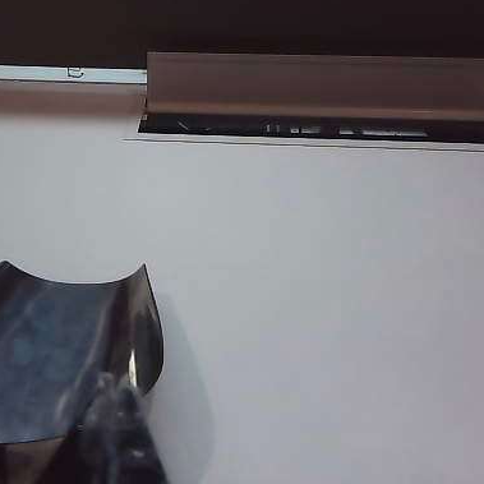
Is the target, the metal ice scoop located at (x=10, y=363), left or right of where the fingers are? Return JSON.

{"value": "left"}

